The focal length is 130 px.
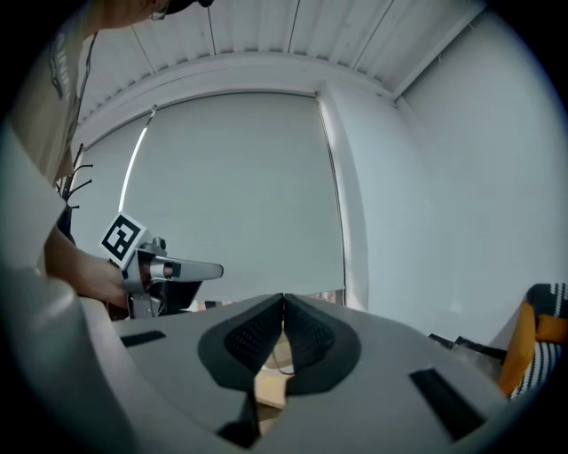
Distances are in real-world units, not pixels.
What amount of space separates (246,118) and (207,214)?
2.714 ft

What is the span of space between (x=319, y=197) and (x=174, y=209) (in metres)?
0.98

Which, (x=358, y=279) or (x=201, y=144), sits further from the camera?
(x=201, y=144)

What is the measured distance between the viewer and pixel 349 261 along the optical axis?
0.82 m

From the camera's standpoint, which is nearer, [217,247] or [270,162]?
[217,247]

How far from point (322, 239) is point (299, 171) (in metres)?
0.49

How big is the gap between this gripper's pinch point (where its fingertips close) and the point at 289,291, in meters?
0.75

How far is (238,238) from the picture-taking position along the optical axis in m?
0.77

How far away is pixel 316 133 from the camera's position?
0.96m

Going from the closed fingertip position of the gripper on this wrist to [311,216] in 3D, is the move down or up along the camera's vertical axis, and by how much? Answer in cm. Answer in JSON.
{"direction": "up", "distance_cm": 11.1}

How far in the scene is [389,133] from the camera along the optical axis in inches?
30.59

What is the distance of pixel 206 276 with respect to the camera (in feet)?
0.55

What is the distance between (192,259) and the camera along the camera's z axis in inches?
27.97

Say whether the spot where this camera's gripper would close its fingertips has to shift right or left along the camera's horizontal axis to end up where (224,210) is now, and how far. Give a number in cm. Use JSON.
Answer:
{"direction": "left", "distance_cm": 37.0}

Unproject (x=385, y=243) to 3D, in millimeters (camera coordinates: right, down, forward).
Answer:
(588, 103, 676)

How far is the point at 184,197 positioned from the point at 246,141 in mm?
584

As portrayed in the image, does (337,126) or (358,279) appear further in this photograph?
(337,126)

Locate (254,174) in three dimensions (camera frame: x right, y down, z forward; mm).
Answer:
(-204, -340, 836)

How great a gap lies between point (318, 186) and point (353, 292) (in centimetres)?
74.2

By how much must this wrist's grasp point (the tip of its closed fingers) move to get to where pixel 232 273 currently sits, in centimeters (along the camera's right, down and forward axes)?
(-30.2, 23.0, 63.1)

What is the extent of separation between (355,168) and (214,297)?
115.4 centimetres

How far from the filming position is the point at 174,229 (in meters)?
0.71

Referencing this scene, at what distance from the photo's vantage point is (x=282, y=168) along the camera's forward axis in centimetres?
87.1

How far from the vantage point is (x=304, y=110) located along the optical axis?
987mm

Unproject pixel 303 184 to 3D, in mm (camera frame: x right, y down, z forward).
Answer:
(126, -277, 877)
